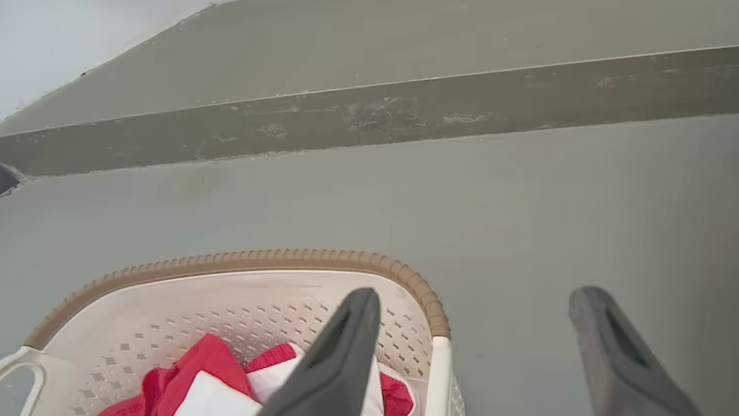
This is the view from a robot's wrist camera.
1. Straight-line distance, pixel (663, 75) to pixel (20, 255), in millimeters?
around 776mm
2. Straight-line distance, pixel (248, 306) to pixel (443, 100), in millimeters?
around 280mm
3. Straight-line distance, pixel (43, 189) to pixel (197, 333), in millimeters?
around 521mm
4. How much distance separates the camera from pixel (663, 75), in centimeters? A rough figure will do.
around 42cm
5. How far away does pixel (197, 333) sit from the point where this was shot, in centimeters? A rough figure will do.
around 39cm
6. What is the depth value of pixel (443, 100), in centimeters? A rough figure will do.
around 51cm
